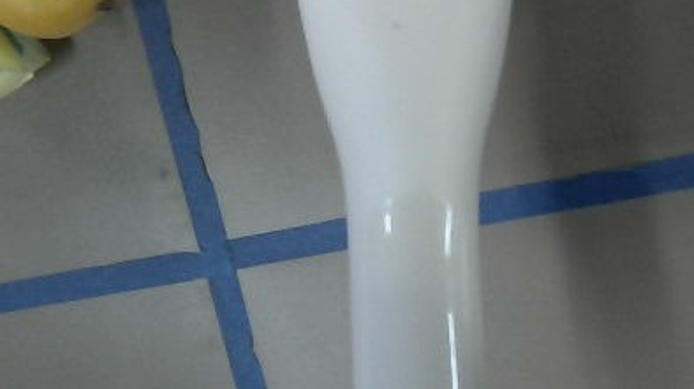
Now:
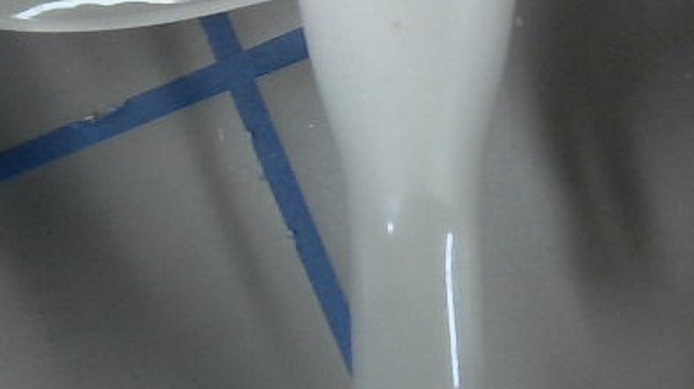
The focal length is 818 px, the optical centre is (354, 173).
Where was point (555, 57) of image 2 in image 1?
out of view
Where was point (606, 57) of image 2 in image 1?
out of view
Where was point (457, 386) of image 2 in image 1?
moved
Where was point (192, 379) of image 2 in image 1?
out of view
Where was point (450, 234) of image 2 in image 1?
moved
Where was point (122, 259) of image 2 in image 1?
out of view
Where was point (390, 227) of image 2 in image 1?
moved
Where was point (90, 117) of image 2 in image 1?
out of view
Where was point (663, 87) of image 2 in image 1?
out of view
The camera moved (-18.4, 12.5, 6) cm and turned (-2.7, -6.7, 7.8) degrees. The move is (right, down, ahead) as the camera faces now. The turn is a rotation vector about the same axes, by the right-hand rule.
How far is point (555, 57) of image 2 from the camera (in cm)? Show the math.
In image 1: out of view, so can't triangulate
Depth ≈ 24.7 cm
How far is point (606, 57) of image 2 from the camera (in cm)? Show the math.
In image 1: out of view, so can't triangulate
Depth ≈ 24.4 cm
